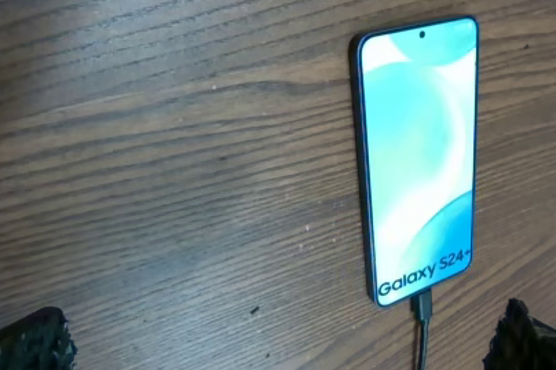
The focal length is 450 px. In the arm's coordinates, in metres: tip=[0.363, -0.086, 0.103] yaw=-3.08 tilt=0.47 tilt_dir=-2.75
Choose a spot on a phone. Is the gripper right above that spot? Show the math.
Phone: at (413, 59)
Going straight down, the gripper lands at: (173, 181)
Error right in the image ≈ 0.118 m
Error up in the image ≈ 0.049 m
Image right, in the arm's axes = (cos(yaw), sin(yaw)) = (cos(-3.08), sin(-3.08)) = (-0.998, -0.062)
Image up, in the arm's axes = (-sin(yaw), cos(yaw)) = (0.062, -0.998)
Move = error right × image right + error up × image up = 0.118 × (-0.998, -0.062) + 0.049 × (0.062, -0.998) = (-0.115, -0.056) m
Target = tip + move = (0.363, -0.086) + (-0.115, -0.056) = (0.248, -0.142) m
Distance to move = √((-0.115)² + (-0.056)²) = 0.128 m
Lined up (within 0.02 m)? 0.128 ≥ 0.02, so no
